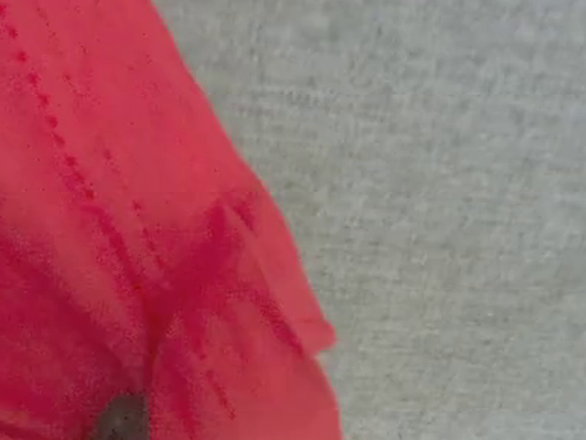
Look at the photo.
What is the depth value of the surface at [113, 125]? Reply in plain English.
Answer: Along the camera's viewing axis, the surface at [113, 125] is 0.099 m out.
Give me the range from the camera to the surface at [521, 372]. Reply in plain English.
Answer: The depth of the surface at [521, 372] is 0.146 m.
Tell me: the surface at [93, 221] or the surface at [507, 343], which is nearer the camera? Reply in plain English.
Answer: Looking at the surface at [93, 221] and the surface at [507, 343], what sits nearer the lens is the surface at [93, 221].
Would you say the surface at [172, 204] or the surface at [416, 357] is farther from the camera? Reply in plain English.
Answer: Between the surface at [172, 204] and the surface at [416, 357], the more distant from the lens is the surface at [416, 357].
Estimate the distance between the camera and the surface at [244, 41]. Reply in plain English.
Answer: The estimated depth of the surface at [244, 41] from the camera is 0.104 m.
